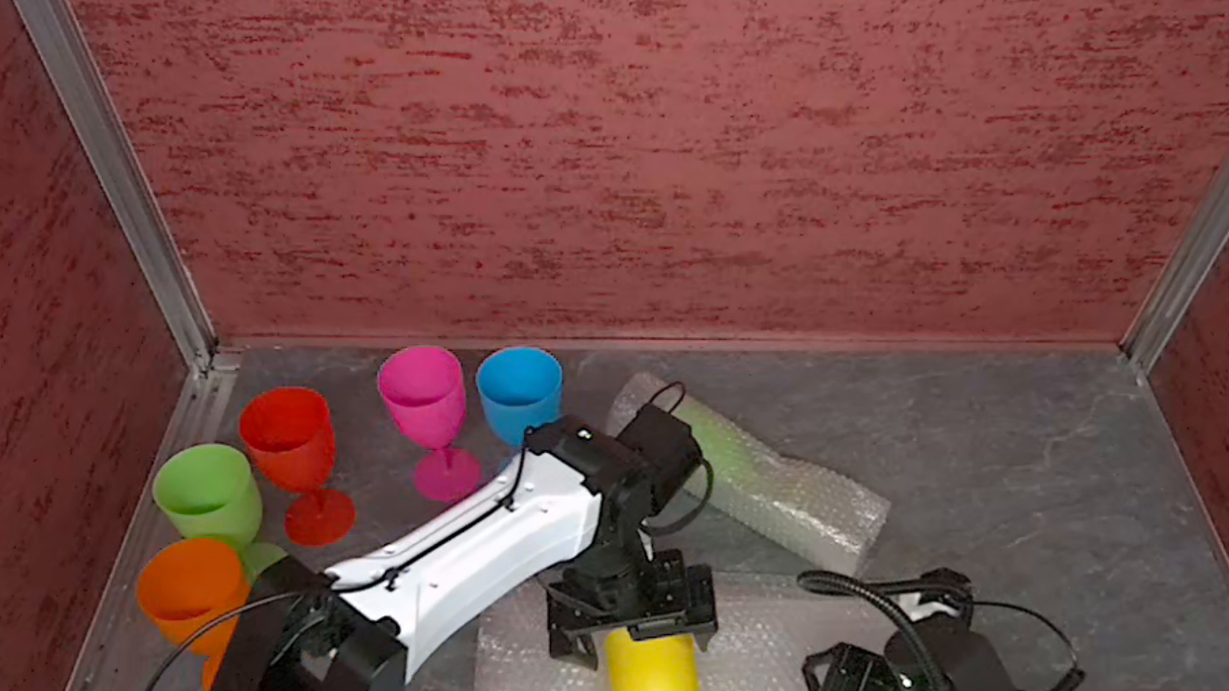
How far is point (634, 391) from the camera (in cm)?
106.6
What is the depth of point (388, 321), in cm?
123.9
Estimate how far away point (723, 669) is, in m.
0.93
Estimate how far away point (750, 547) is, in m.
1.05
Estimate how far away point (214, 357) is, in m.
1.25
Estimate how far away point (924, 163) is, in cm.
105.3
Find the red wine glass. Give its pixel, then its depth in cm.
(289, 438), 91.5 cm
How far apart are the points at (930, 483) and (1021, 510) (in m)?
0.10
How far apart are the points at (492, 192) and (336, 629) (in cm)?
66.4
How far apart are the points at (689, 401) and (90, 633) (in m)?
0.68
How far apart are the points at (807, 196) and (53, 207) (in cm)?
76.6
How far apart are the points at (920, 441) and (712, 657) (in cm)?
38.9
